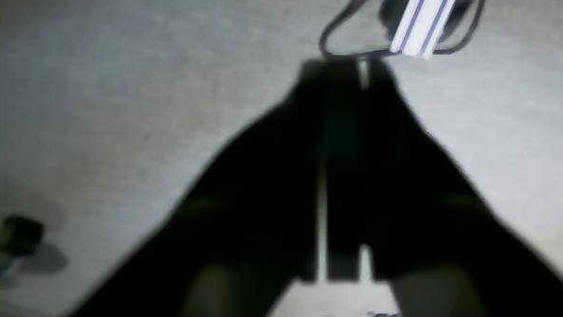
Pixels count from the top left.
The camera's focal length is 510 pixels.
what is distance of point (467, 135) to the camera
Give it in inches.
35.1 in, roughly.
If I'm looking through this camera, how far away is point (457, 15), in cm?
Close to 73.4 cm.
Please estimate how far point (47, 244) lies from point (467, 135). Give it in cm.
Around 91.9 cm, point to point.
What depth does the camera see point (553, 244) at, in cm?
That's 110.1 cm.
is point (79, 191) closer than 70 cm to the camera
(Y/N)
N.
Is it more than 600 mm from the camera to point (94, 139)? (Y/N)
Y.
